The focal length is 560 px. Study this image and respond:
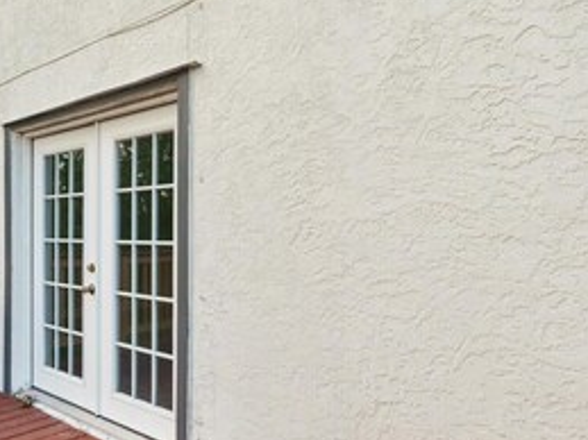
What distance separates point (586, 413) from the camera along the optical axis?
176 centimetres

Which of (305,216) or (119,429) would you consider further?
(119,429)

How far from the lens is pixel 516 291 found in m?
1.88

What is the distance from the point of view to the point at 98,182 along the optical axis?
3.43 meters

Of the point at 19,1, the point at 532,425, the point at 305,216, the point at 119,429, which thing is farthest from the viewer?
the point at 19,1

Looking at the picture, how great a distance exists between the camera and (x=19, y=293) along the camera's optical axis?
392 cm

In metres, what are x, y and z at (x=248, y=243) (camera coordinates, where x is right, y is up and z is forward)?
(-0.23, -0.11, 2.54)

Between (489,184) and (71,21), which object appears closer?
(489,184)

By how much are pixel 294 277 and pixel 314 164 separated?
0.48 m

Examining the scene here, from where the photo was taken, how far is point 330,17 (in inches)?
90.7

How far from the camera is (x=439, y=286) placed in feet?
6.62

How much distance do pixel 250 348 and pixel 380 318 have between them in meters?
0.66

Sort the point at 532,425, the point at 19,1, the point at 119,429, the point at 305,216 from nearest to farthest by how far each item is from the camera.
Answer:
1. the point at 532,425
2. the point at 305,216
3. the point at 119,429
4. the point at 19,1

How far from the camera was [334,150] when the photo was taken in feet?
7.48

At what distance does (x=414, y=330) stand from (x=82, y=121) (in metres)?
2.52

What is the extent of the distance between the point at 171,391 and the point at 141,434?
0.36m

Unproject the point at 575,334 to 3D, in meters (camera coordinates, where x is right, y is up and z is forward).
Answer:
(0.79, -0.34, 1.78)

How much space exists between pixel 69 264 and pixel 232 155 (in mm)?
1775

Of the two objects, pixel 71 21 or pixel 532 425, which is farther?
pixel 71 21

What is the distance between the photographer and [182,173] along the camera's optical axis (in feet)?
9.08

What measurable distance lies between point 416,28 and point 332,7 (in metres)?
0.38

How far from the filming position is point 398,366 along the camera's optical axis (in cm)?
210

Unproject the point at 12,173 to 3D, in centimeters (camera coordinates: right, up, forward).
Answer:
(-216, 35, 399)
